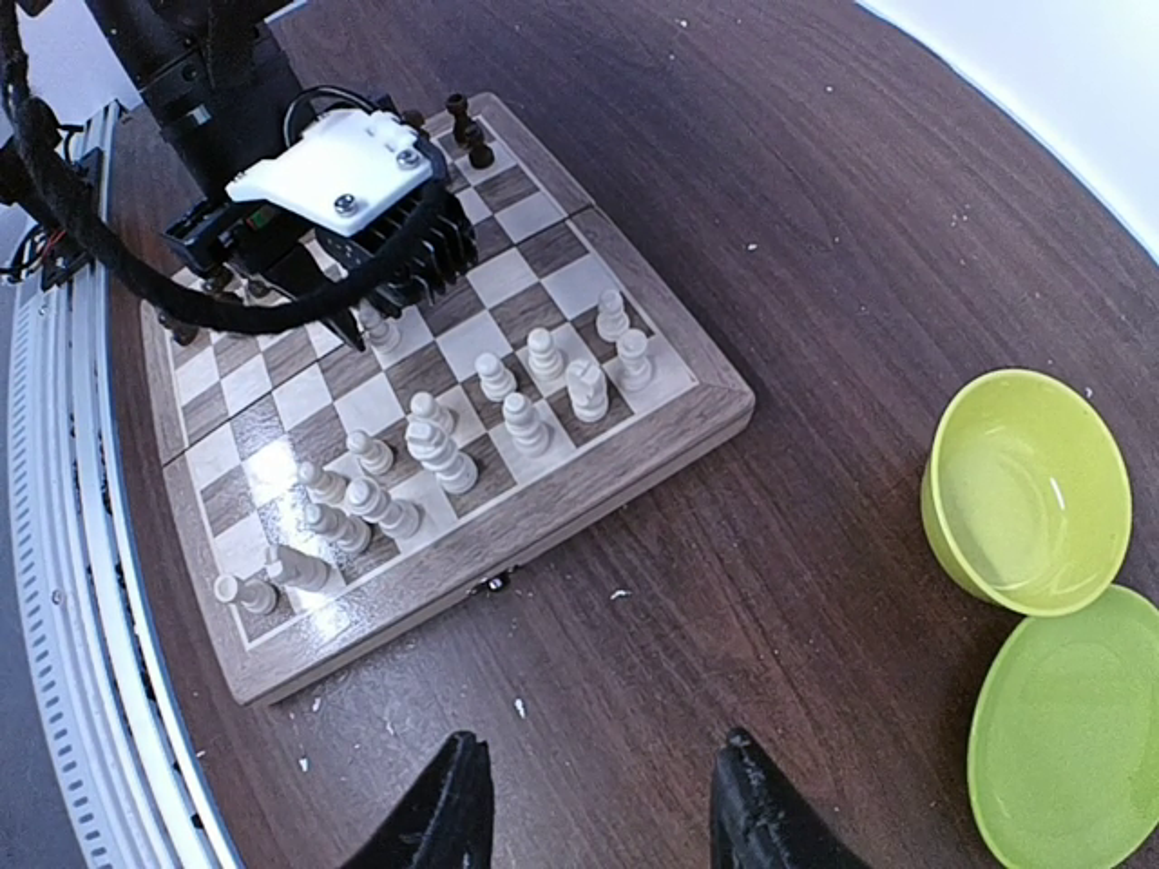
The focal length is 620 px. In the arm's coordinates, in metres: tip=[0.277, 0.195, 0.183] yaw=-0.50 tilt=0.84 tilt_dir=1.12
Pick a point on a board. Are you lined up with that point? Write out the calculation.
Board: at (247, 408)
Spot straight below the gripper: (625, 716)
Error right in the image: about -0.197 m
Error up in the image: about 0.149 m
Image right, in the arm's axes = (cos(yaw), sin(yaw)) = (cos(-0.50), sin(-0.50)) = (0.878, -0.479)
Image up, in the arm's axes = (-sin(yaw), cos(yaw)) = (0.479, 0.878)
Move = error right * image right + error up * image up = -0.197 * (0.878, -0.479) + 0.149 * (0.479, 0.878) = (-0.102, 0.225) m
Target = tip + move = (0.277, 0.195) + (-0.102, 0.225) = (0.175, 0.420) m
Length of the move = sqrt((-0.102)^2 + 0.225^2) = 0.247 m
Lined up (within 0.02 m)? 0.247 >= 0.02, so no
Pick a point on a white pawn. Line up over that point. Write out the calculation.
White pawn: at (368, 502)
Spot straight below the gripper: (625, 716)
Error right in the image: about -0.109 m
Error up in the image: about 0.092 m
Image right, in the arm's axes = (cos(yaw), sin(yaw)) = (cos(-0.50), sin(-0.50)) = (0.878, -0.479)
Image up, in the arm's axes = (-sin(yaw), cos(yaw)) = (0.479, 0.878)
Move = error right * image right + error up * image up = -0.109 * (0.878, -0.479) + 0.092 * (0.479, 0.878) = (-0.052, 0.133) m
Target = tip + move = (0.277, 0.195) + (-0.052, 0.133) = (0.225, 0.328) m
Length of the move = sqrt((-0.052)^2 + 0.133^2) = 0.143 m
Lined up before the move (within 0.02 m)? 0.143 >= 0.02, so no
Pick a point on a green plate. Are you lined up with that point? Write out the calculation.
Green plate: at (1063, 737)
Spot straight below the gripper: (625, 716)
Error right in the image: about 0.218 m
Error up in the image: about -0.042 m
Image right, in the arm's axes = (cos(yaw), sin(yaw)) = (cos(-0.50), sin(-0.50)) = (0.878, -0.479)
Image up, in the arm's axes = (-sin(yaw), cos(yaw)) = (0.479, 0.878)
Move = error right * image right + error up * image up = 0.218 * (0.878, -0.479) + (-0.042) * (0.479, 0.878) = (0.171, -0.141) m
Target = tip + move = (0.277, 0.195) + (0.171, -0.141) = (0.448, 0.054) m
Length of the move = sqrt(0.171^2 + (-0.141)^2) = 0.222 m
Lined up (within 0.02 m)? 0.222 >= 0.02, so no
